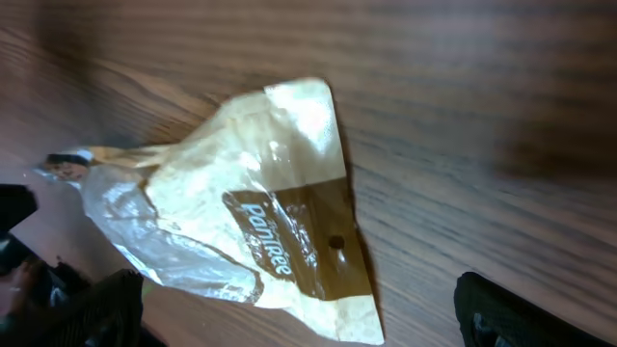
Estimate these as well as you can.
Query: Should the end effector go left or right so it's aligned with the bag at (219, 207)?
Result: left
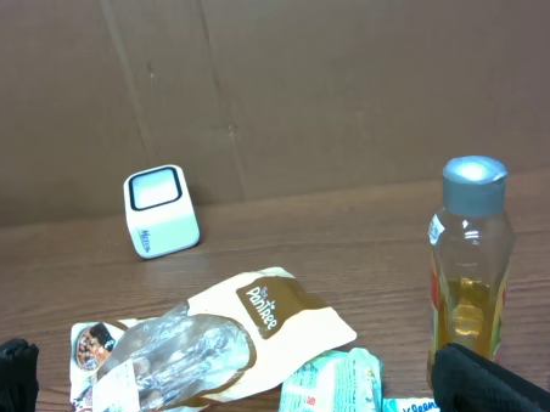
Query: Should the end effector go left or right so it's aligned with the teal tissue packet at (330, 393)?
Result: right
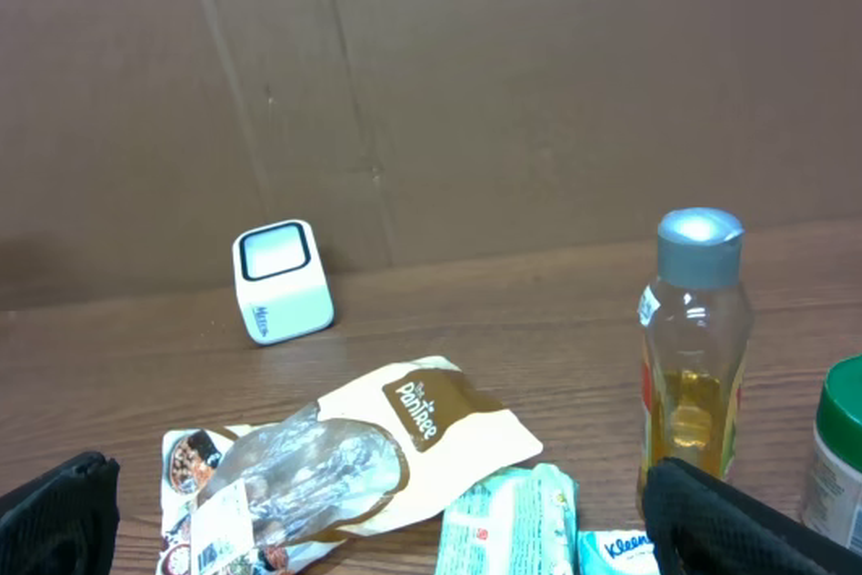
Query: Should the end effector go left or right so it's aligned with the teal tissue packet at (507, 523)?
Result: right
